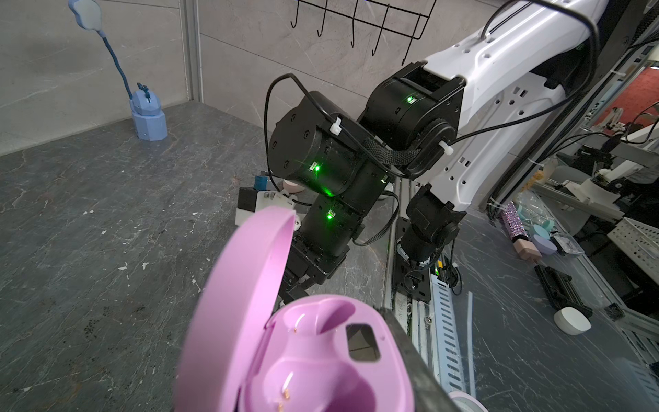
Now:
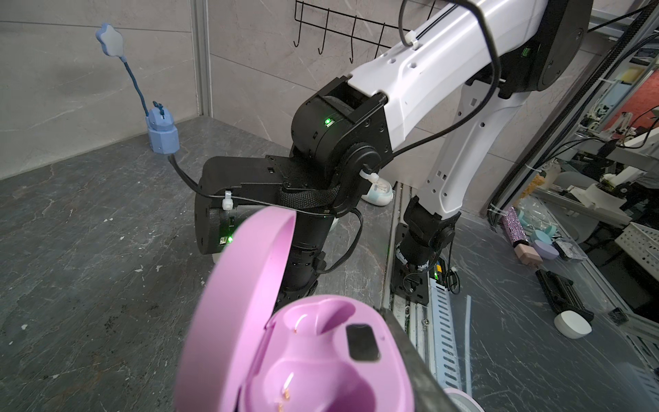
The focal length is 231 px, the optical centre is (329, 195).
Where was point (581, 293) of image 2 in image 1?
[579, 288]
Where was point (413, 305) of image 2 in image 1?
[415, 302]
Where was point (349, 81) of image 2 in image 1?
moved
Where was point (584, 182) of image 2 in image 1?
[578, 176]
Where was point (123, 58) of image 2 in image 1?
[102, 32]
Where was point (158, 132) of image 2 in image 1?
[143, 117]
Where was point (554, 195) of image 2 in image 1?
[551, 190]
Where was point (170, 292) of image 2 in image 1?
[158, 291]
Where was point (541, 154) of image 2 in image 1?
[544, 148]
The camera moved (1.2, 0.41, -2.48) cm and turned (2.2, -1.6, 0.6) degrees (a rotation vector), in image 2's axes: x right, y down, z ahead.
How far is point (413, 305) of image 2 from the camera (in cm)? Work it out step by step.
Match in image 1: (415, 302)
Lens distortion: small, but non-square pixels can throw off triangulation
Estimated depth ≈ 42.0 cm
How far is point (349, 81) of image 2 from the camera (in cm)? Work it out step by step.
Match in image 1: it moved, so can't triangulate
Estimated depth ≈ 20.0 cm
